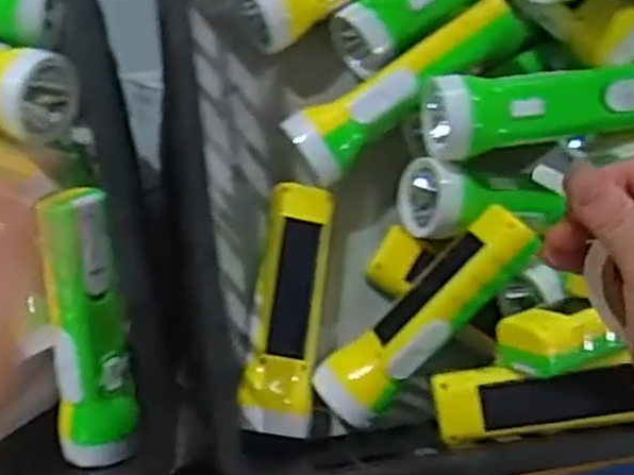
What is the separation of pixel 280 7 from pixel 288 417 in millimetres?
275

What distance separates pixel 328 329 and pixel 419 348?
0.270 ft

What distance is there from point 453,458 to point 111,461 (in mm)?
214

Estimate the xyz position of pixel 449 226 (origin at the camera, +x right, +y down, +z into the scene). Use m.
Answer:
(0.088, -0.007, 0.556)

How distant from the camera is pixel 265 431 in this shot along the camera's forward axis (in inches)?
20.58

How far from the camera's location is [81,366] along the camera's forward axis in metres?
0.49

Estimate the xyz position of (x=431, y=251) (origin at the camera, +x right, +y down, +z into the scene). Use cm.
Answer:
(7.9, 1.0, 57.7)

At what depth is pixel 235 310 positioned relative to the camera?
1.898 feet

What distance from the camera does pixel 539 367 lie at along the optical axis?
1.590 ft

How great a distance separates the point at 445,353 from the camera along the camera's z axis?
1.828 feet

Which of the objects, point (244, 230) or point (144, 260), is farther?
point (244, 230)

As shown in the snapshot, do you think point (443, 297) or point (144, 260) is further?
point (443, 297)

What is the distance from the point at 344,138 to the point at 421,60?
76 millimetres

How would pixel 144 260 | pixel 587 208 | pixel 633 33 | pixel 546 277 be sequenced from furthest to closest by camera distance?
pixel 633 33
pixel 546 277
pixel 144 260
pixel 587 208

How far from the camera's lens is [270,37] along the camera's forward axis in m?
0.57

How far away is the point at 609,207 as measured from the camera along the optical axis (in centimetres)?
35.7

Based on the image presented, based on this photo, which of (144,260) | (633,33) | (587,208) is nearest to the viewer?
(587,208)

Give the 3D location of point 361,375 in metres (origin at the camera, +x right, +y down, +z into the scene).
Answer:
(0.029, 0.090, 0.540)

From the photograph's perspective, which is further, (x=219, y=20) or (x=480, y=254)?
(x=219, y=20)

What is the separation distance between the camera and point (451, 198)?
55.0 cm

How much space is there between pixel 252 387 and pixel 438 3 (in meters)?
0.30

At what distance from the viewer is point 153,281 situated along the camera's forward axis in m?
0.46

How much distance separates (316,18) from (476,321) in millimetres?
236
